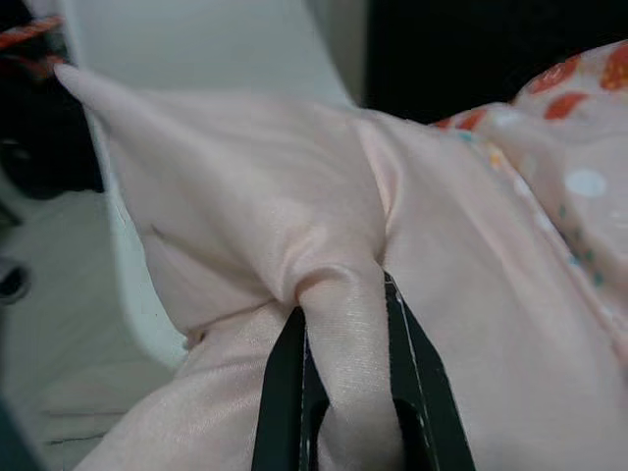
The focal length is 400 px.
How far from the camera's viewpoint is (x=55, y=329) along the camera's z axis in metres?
0.935

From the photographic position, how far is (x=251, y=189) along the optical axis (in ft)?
0.345

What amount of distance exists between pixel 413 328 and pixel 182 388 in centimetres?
6.7

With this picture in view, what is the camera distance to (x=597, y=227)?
0.560 feet

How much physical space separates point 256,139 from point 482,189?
0.111 m

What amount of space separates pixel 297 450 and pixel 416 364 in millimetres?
25

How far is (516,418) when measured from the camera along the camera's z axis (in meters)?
0.106

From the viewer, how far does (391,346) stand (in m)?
0.072

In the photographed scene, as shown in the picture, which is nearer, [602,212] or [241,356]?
[241,356]

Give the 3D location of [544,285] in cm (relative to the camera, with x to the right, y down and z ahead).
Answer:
(8.4, 1.9, 14.8)

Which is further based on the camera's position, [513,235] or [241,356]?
[513,235]

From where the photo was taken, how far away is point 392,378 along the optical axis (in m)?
0.069

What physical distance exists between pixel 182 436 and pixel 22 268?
3.913ft

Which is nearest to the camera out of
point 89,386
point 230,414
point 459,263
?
point 230,414

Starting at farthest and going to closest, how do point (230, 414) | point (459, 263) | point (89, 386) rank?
point (89, 386) > point (459, 263) > point (230, 414)

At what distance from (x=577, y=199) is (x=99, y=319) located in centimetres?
101.7

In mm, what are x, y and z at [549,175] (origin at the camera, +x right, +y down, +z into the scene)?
(115, -30, 198)

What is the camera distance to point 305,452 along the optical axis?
6.3 centimetres

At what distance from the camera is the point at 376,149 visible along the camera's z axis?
158 mm

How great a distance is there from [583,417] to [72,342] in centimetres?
104.4

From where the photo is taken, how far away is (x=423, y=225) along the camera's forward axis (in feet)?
0.465

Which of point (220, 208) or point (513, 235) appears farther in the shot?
point (513, 235)

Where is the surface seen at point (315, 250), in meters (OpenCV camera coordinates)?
(0.000, 0.003, 0.087)
